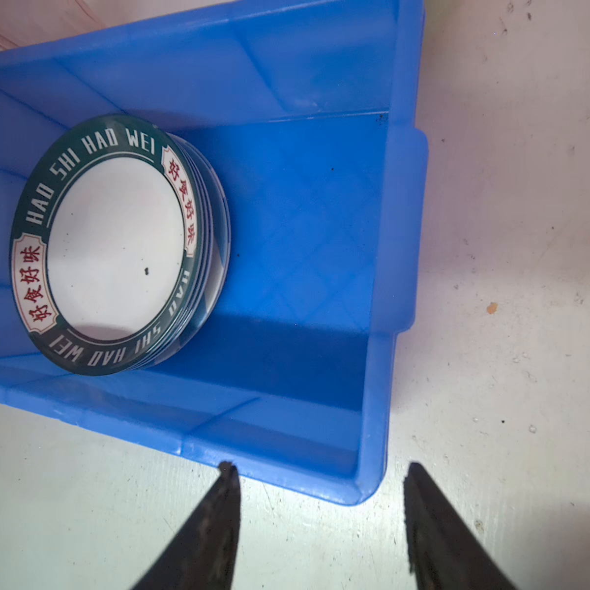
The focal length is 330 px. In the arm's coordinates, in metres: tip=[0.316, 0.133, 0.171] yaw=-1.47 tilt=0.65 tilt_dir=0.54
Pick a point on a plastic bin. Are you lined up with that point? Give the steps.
Plastic bin: at (284, 87)
Spot straight below the gripper: (361, 424)
Gap right in the picture ~ -0.061 m
Gap up in the picture ~ 0.205 m
Picture right, in the arm's axes = (cos(yaw), sin(yaw)) = (cos(-1.47), sin(-1.47)) = (0.101, -0.995)
Picture up, in the arm's axes = (-sin(yaw), cos(yaw)) = (0.995, 0.101)
Move = gap right * picture right + gap up * picture up = -0.061 * (0.101, -0.995) + 0.205 * (0.995, 0.101) = (0.198, 0.081) m
New position = tip + move = (0.316, 0.133) + (0.198, 0.081) = (0.514, 0.214) m
Distance to move = sqrt(0.198**2 + 0.081**2) = 0.214 m
Lined up (within 0.02 m)? 0.214 >= 0.02, so no
